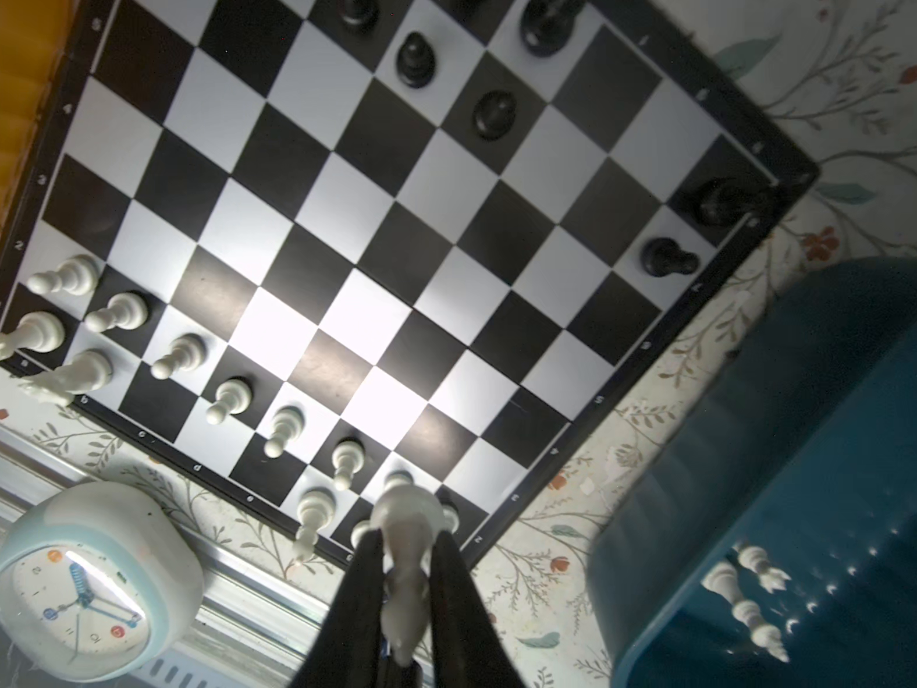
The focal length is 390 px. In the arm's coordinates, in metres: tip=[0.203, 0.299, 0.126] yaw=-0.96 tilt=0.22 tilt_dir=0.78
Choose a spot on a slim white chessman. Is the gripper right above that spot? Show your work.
Slim white chessman: pixel (39, 334)
Where the gripper would land: (405, 553)
Gap right in the image ≈ -0.171 m
Gap up in the image ≈ 0.026 m
Image right, in the arm's axes = (cos(yaw), sin(yaw)) = (cos(-0.96), sin(-0.96)) = (0.574, -0.819)
Image up, in the arm's axes = (-sin(yaw), cos(yaw)) = (0.819, 0.574)
Move = gap right × image right + gap up × image up = -0.171 × (0.574, -0.819) + 0.026 × (0.819, 0.574) = (-0.077, 0.155) m
Target = tip + move = (0.203, 0.299) + (-0.077, 0.155) = (0.126, 0.454) m
Length of the move = √((-0.077)² + 0.155²) = 0.173 m
Lined up (within 0.02 m)? 0.173 ≥ 0.02, so no
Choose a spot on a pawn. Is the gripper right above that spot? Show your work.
Pawn: pixel (186, 354)
Where the gripper would land: (405, 553)
Gap right in the image ≈ -0.104 m
Gap up in the image ≈ 0.017 m
Image right, in the arm's axes = (cos(yaw), sin(yaw)) = (cos(-0.96), sin(-0.96)) = (0.574, -0.819)
Image up, in the arm's axes = (-sin(yaw), cos(yaw)) = (0.819, 0.574)
Move = gap right × image right + gap up × image up = -0.104 × (0.574, -0.819) + 0.017 × (0.819, 0.574) = (-0.046, 0.095) m
Target = tip + move = (0.203, 0.299) + (-0.046, 0.095) = (0.157, 0.394) m
Length of the move = √((-0.046)² + 0.095²) = 0.106 m
Lined up (within 0.02 m)? 0.106 ≥ 0.02, so no
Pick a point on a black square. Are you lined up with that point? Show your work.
Black square: pixel (609, 85)
Where the gripper would land: (405, 553)
Gap right in the image ≈ 0.077 m
Gap up in the image ≈ 0.121 m
Image right, in the arm's axes = (cos(yaw), sin(yaw)) = (cos(-0.96), sin(-0.96)) = (0.574, -0.819)
Image up, in the arm's axes = (-sin(yaw), cos(yaw)) = (0.819, 0.574)
Move = gap right × image right + gap up × image up = 0.077 × (0.574, -0.819) + 0.121 × (0.819, 0.574) = (0.143, 0.006) m
Target = tip + move = (0.203, 0.299) + (0.143, 0.006) = (0.346, 0.305) m
Length of the move = √(0.143² + 0.006²) = 0.143 m
Lined up (within 0.02 m)? 0.143 ≥ 0.02, so no
